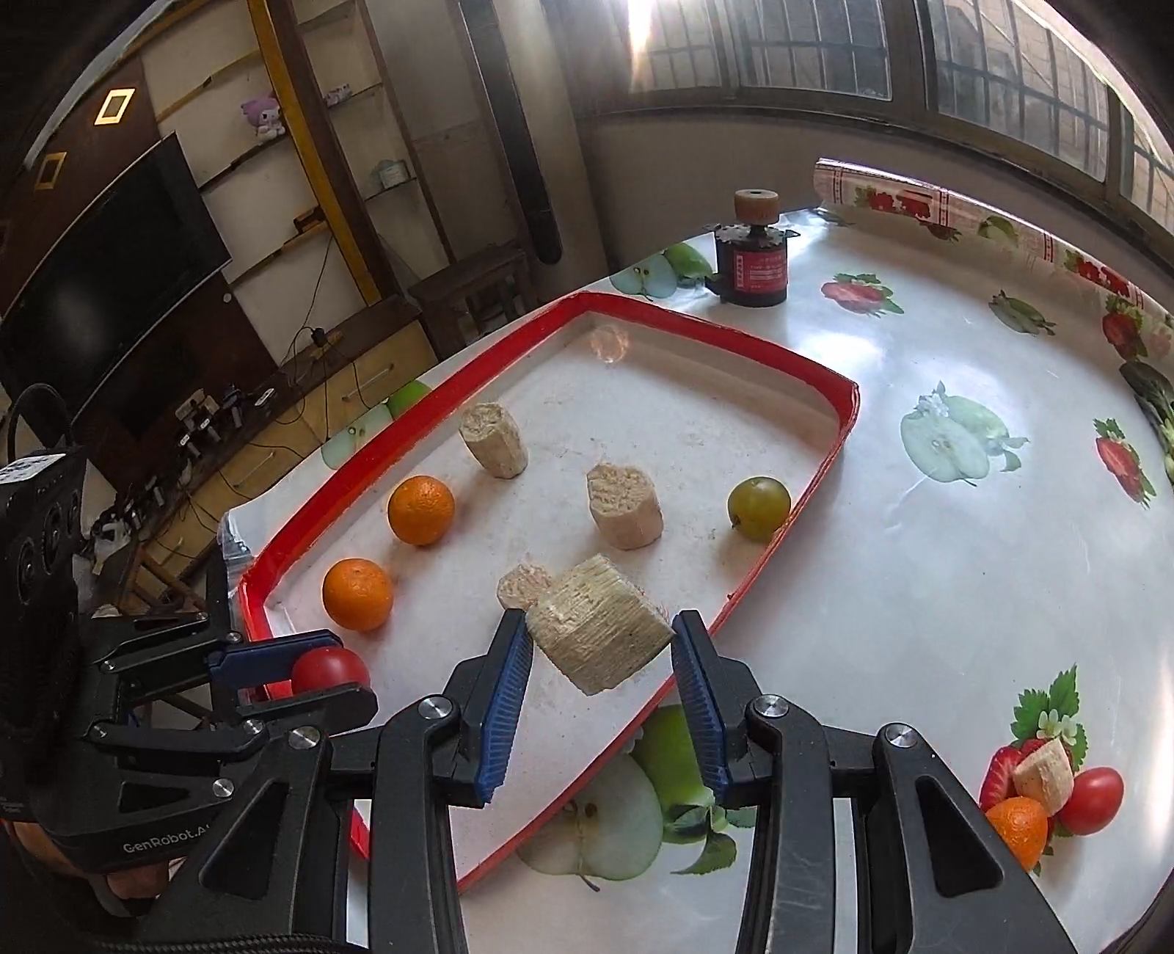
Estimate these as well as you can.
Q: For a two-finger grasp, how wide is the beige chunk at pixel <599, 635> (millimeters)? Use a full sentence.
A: Edge to edge, the beige chunk at pixel <599, 635> spans 32 mm.
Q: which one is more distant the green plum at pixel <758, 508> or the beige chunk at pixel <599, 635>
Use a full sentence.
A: Comparing how far the green plum at pixel <758, 508> and the beige chunk at pixel <599, 635> are from the camera, the farther is the green plum.
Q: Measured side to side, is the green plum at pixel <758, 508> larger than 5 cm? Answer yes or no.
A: No.
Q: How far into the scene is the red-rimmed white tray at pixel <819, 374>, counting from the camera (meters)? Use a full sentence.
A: Looking through the camera, the red-rimmed white tray at pixel <819, 374> is about 0.214 m away.
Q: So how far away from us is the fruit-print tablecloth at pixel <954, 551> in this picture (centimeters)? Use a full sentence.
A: Measured from the camera, the fruit-print tablecloth at pixel <954, 551> is 16.4 cm away.
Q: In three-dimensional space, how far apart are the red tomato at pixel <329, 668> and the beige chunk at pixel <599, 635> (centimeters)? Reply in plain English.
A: Straight-line distance, the red tomato at pixel <329, 668> to the beige chunk at pixel <599, 635>: 11.4 cm.
